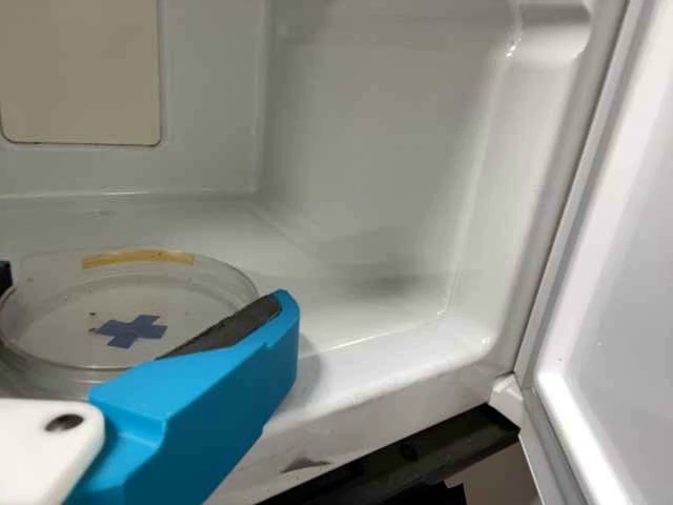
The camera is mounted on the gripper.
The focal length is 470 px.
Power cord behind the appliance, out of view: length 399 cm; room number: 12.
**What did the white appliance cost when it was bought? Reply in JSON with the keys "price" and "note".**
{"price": null, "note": "The price can't be told from the photo."}

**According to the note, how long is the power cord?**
399 cm

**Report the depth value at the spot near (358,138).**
~28 cm

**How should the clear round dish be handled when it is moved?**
Grip gently and keep it level.

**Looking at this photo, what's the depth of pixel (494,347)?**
~21 cm

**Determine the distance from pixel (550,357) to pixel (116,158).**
~31 cm

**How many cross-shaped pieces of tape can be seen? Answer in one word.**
One

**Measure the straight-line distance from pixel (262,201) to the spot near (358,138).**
~12 cm

